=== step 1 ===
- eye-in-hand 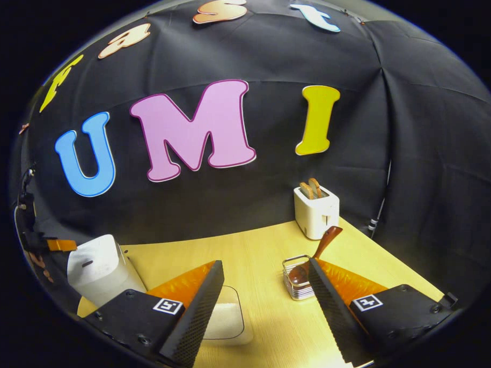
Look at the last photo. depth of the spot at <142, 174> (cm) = 49.2
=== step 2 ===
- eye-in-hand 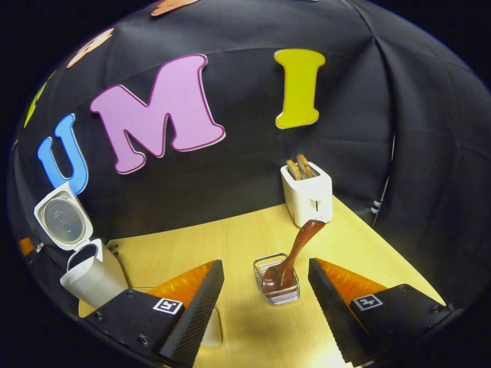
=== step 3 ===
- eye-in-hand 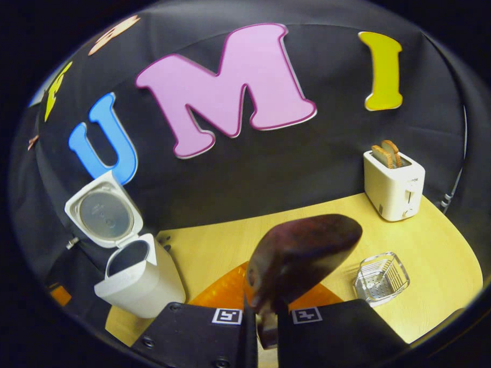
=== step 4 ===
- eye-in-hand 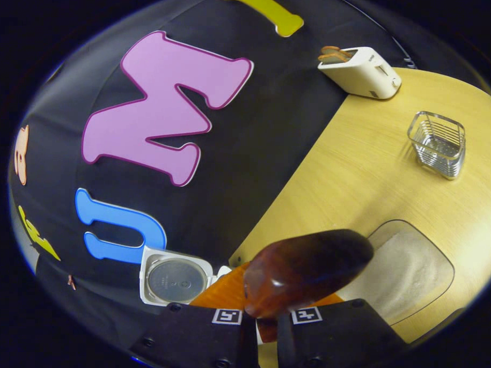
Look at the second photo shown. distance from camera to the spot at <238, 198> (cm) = 63.1
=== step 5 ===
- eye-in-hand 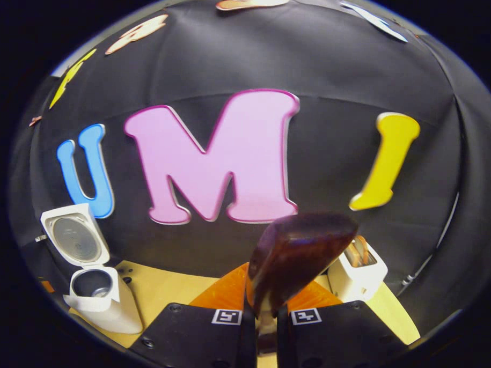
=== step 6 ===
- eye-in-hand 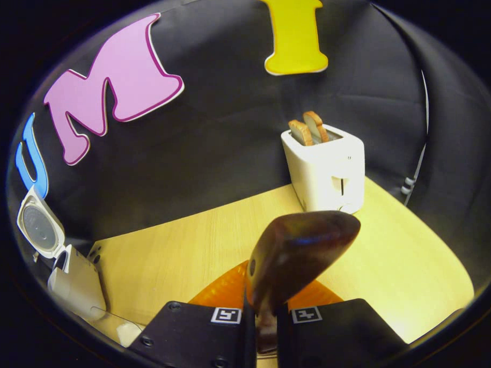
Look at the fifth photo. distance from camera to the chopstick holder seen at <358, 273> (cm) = 31.7
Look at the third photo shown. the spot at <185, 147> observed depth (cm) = 40.4
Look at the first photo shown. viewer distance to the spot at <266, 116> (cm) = 50.7
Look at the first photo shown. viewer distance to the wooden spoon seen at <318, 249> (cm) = 36.2
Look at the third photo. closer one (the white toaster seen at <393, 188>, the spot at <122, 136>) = white toaster seen at <393, 188>
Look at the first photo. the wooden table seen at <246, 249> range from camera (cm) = 59.3
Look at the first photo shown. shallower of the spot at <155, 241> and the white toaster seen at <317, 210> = white toaster seen at <317, 210>
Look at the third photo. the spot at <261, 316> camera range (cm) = 6.3
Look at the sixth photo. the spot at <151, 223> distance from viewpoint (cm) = 48.2
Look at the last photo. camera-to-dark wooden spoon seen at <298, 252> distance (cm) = 4.9
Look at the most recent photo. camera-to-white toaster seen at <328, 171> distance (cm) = 24.7
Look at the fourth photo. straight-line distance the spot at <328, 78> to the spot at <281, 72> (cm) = 18.4
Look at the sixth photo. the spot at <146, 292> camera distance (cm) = 27.4
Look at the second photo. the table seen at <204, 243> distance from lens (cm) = 55.5
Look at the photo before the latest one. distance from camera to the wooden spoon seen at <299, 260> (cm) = 5.1
